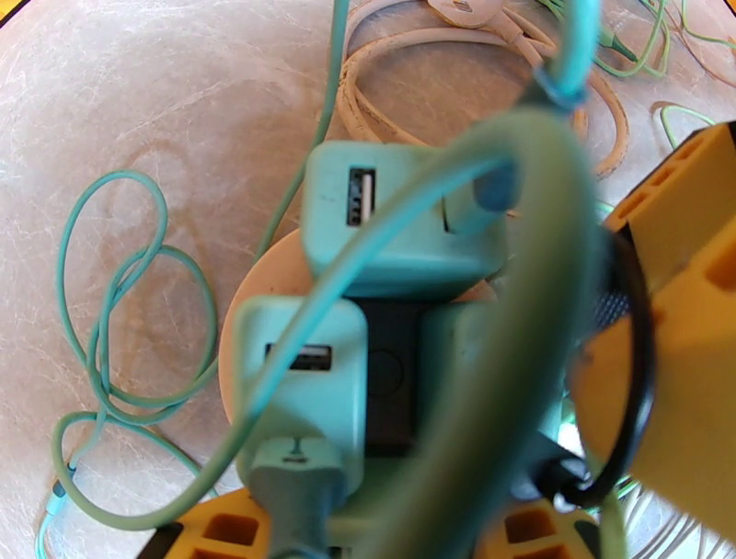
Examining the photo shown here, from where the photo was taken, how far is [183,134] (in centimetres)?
14.2

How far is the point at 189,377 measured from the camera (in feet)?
0.452

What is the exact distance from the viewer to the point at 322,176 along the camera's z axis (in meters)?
0.069

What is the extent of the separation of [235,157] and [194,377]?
89mm

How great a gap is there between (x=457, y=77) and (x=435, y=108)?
0.072ft

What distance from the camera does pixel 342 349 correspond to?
69 mm

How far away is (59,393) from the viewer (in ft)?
0.431

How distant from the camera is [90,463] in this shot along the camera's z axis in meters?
0.131

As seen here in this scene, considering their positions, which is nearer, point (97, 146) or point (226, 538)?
point (226, 538)

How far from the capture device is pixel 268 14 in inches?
5.80

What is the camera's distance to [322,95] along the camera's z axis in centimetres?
14.7

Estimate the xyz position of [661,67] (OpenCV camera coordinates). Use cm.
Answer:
(19.7, -15.5, 16.6)

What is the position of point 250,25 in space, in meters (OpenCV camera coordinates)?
(-0.060, -0.132, 0.146)

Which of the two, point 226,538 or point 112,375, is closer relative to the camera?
point 226,538

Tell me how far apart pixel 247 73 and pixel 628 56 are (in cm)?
21.5

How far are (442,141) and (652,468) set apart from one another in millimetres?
142

